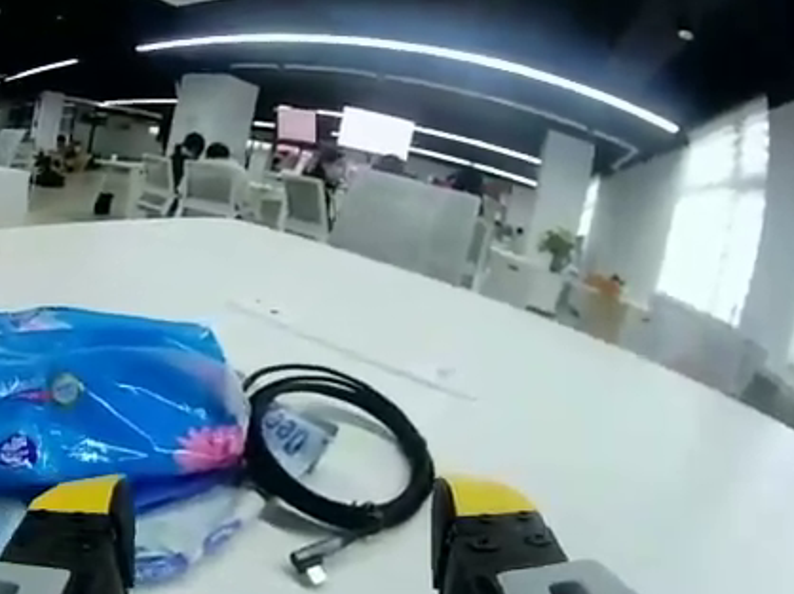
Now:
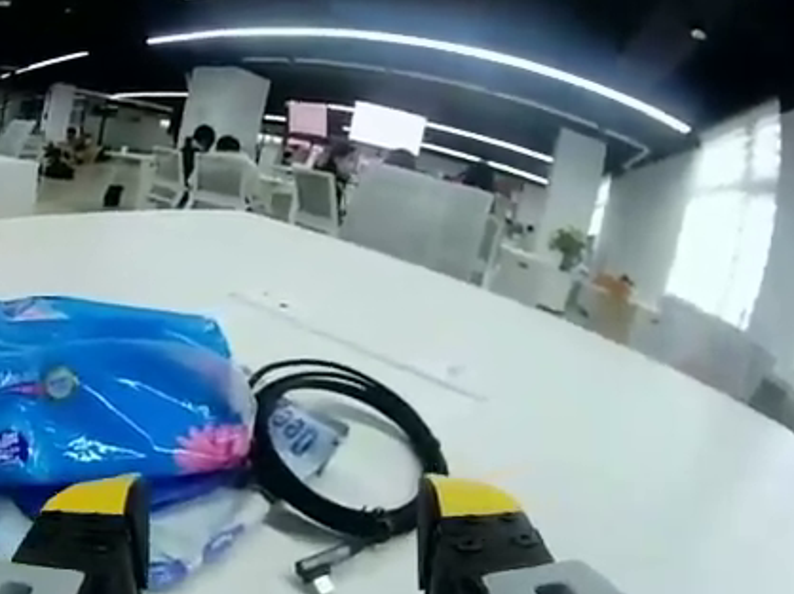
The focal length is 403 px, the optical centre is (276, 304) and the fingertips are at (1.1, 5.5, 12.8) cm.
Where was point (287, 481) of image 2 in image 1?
[281, 479]
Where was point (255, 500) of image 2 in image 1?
[250, 496]
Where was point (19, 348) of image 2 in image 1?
[26, 356]
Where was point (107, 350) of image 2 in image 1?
[109, 357]
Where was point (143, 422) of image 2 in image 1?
[144, 424]
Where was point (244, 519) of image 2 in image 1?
[240, 514]
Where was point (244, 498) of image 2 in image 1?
[240, 495]
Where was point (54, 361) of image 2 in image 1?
[59, 368]
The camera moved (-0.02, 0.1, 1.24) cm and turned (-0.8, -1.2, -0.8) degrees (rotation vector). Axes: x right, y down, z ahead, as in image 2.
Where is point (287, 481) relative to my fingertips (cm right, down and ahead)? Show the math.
Match in image 1: (281, 479)
Lens distortion: small
With the camera's turn undone = (281, 479) rotated by (0.8, 1.2, 0.8) degrees = (287, 473)
Parallax in y = 473 - 481 = -8 px, too small to triangulate
Depth by eye ≈ 17.2 cm
Right of the camera ≈ 0.5 cm
Down from the camera ≈ 8.1 cm
From the fingertips = (right, down, depth) - fingertips = (0.5, 8.1, 17.2) - (1.1, 5.5, 12.8) = (-0.6, 2.6, 4.4) cm
Would closing now pinch that exact spot? no
